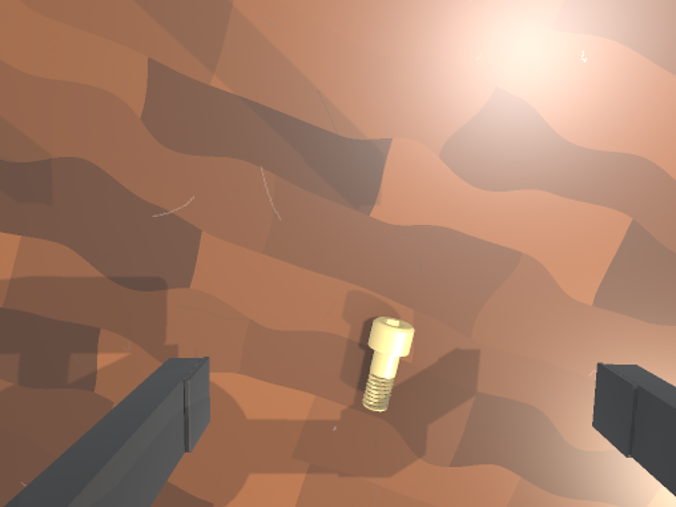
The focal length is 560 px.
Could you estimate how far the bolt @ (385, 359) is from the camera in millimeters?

About 202 mm from the camera.

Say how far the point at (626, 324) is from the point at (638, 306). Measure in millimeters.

About 8 mm apart.

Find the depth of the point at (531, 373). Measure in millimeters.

Estimated at 216 mm.

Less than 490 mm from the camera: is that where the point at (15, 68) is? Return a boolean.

True

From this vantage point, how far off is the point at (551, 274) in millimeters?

It's roughly 210 mm from the lens.

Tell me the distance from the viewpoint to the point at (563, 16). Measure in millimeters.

Maybe 196 mm.

